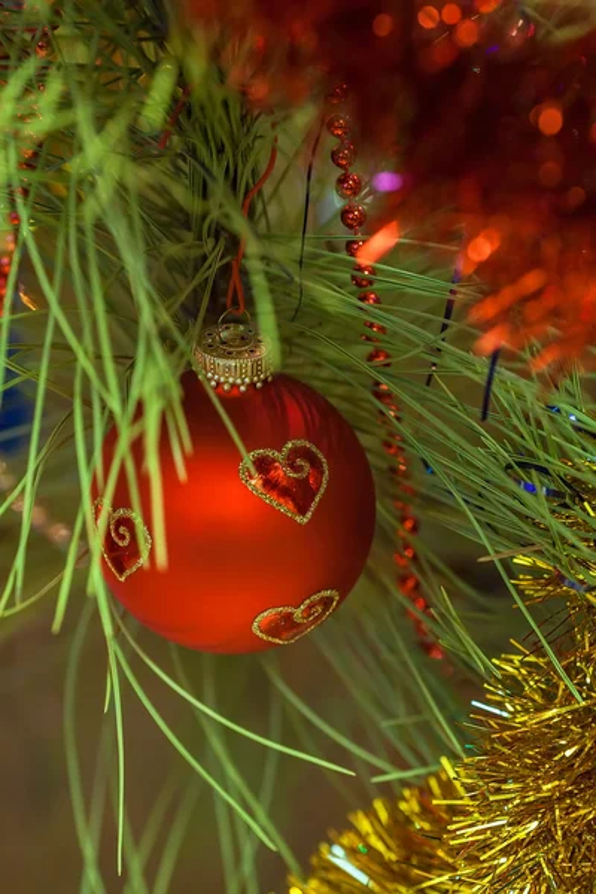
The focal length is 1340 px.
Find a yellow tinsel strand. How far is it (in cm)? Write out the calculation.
Position in the image: (394, 847)
Endpoints: (289, 893), (462, 796)
Size in pixels = sqrt((462 - 289)^2 + (893 - 796)^2) = 198 px
Physical size: about 5.2 cm
Depth = focal length * physical size / size in pixels = 1340 * 5.2 / 198 = 35.2 cm
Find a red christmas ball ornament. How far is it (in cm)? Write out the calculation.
Position in the image: (243, 510)
Endpoints: (198, 647), (285, 376)
Size in pixels = sqrt((285 - 198)^2 + (647 - 376)^2) = 285 px
Physical size: about 6.9 cm
Depth = focal length * physical size / size in pixels = 1340 * 6.9 / 285 = 32.4 cm
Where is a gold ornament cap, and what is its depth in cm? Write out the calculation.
Position in the image: (234, 353)
Endpoints: (213, 327), (260, 388)
Size in pixels = sqrt((260 - 213)^2 + (388 - 327)^2) = 77 px
Physical size: about 1.9 cm
Depth = focal length * physical size / size in pixels = 1340 * 1.9 / 77 = 33.1 cm
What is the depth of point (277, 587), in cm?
32.3
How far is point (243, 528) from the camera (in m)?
0.315
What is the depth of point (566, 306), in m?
0.262
